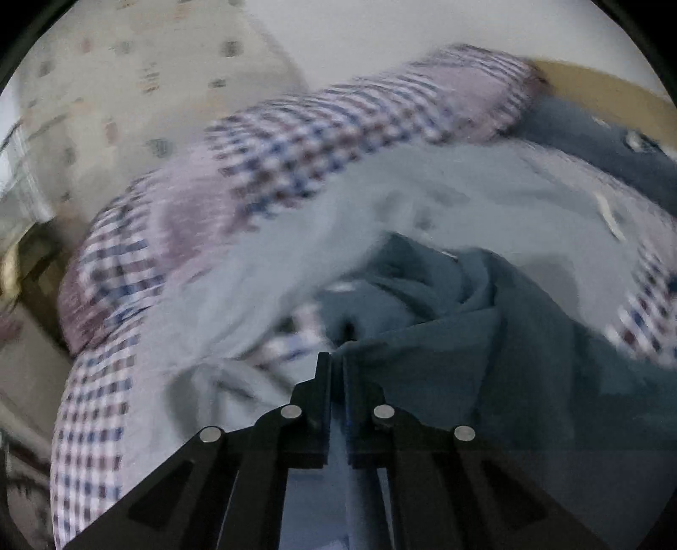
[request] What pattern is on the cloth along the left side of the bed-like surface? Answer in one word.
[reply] Checkered
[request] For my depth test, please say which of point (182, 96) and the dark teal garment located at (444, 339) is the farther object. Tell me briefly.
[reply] Farther: point (182, 96)
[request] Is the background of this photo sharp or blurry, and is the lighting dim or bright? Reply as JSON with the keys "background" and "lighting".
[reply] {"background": "blurry", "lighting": "dim"}
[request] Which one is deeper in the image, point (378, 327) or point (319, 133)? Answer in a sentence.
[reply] It would be point (319, 133).
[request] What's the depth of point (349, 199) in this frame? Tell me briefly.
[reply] About 42.0 cm from the camera.
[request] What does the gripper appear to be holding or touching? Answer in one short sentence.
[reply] The gripper's fingertips appear to be at a piece of dark teal fabric.
